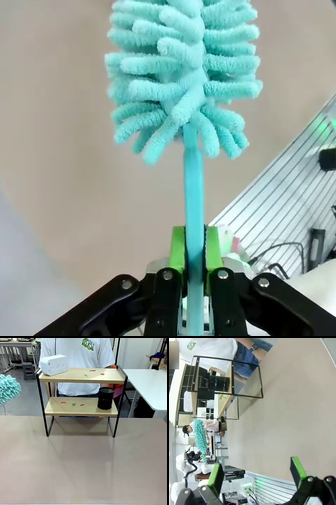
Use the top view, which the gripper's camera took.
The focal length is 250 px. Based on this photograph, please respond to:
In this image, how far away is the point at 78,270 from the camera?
1.185 ft

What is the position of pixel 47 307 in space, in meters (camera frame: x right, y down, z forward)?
(-0.520, 0.587, 0.881)

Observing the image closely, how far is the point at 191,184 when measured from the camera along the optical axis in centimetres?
12.5

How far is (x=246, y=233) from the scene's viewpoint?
640 mm

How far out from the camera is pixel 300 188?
72.9cm

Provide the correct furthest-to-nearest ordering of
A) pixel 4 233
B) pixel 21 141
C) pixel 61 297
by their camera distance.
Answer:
pixel 61 297
pixel 4 233
pixel 21 141

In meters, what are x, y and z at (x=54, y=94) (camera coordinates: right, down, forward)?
(-0.180, -0.115, 0.364)

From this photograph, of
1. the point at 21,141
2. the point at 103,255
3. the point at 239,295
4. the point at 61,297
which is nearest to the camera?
the point at 239,295

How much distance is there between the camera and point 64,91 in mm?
370

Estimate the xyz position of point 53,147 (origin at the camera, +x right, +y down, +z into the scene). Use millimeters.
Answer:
(-175, -32, 361)

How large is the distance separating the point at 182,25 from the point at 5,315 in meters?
1.209

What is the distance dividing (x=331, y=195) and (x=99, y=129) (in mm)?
829

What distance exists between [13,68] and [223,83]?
0.377 metres

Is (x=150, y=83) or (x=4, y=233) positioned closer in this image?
(x=150, y=83)

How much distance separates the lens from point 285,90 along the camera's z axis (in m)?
0.539

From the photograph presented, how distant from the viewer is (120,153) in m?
0.397

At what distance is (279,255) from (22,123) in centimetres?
72.2

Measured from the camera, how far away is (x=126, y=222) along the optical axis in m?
0.394

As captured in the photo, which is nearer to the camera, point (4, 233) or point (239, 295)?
point (239, 295)

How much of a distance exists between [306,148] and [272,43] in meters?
0.380

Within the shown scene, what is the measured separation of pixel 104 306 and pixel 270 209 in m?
0.665

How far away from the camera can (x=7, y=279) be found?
833 mm

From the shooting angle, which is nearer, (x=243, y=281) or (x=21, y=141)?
(x=243, y=281)
